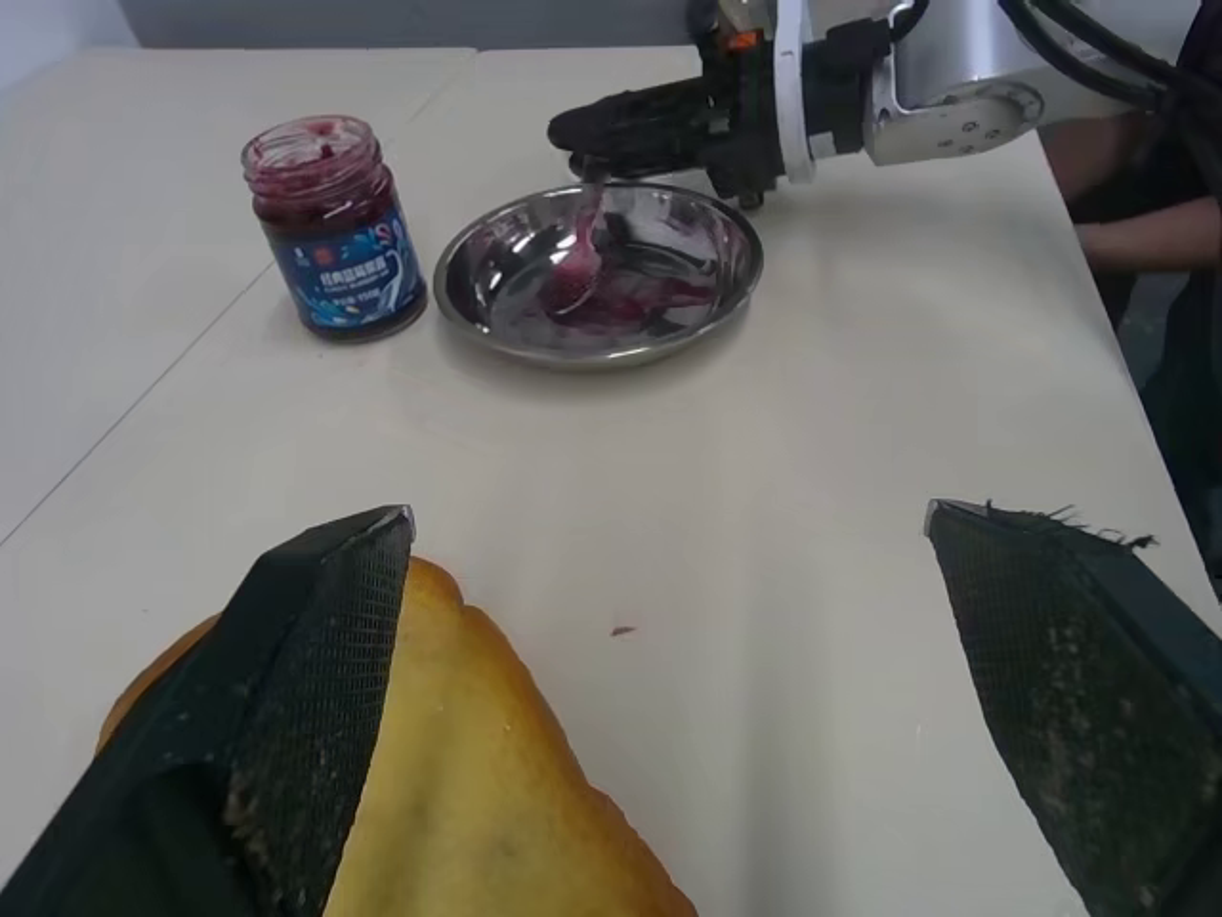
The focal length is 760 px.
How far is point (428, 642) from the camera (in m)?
0.198
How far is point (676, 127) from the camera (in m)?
0.326
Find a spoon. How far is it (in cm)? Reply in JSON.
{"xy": [583, 258], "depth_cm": 35.2}
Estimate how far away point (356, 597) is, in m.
0.082
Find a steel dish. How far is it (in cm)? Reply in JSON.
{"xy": [478, 318], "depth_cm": 32.0}
